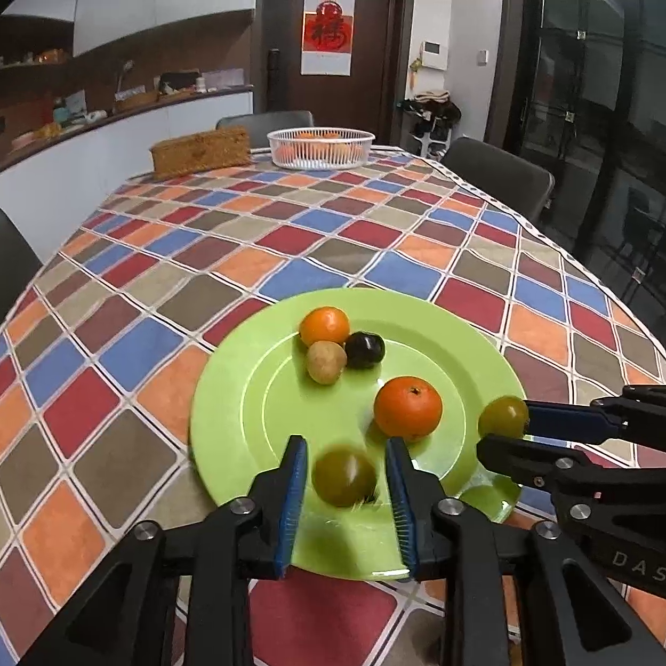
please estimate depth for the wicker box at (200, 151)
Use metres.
0.615 m
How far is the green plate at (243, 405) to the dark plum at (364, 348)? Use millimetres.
88 mm
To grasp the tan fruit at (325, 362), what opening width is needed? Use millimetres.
26 mm
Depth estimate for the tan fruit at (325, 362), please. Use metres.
0.205 m
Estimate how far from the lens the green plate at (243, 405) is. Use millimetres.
197 mm
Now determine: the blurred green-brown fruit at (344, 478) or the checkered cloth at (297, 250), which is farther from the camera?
the checkered cloth
